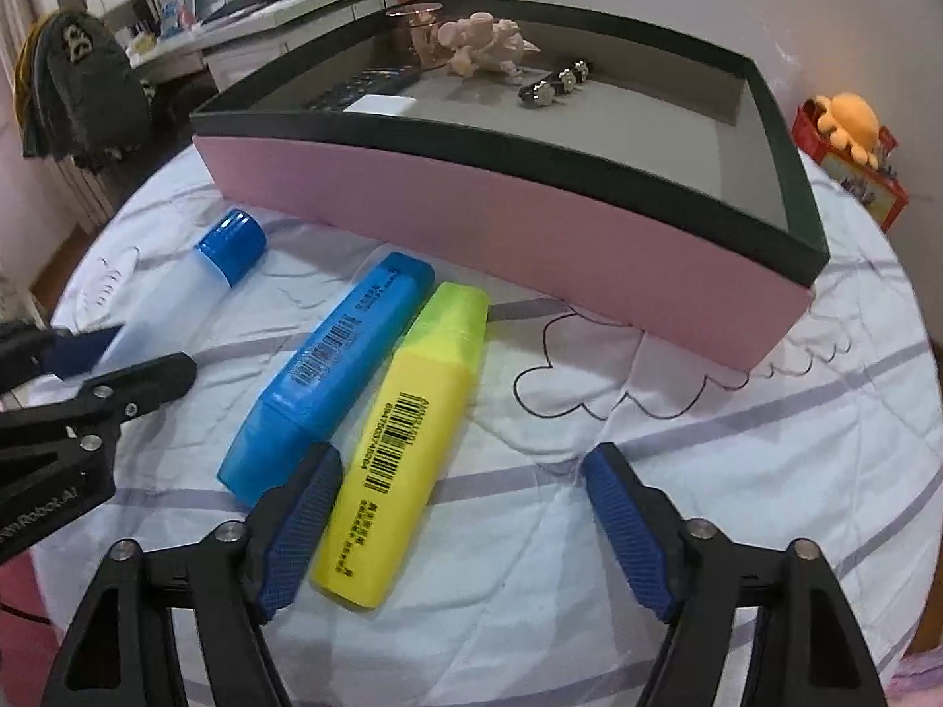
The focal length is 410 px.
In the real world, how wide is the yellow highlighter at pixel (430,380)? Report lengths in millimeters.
24 mm
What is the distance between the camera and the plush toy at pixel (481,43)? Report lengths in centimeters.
21.0 cm
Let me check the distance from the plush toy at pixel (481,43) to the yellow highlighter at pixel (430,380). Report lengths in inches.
8.9 in
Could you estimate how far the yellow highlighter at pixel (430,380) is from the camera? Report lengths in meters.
0.116 m
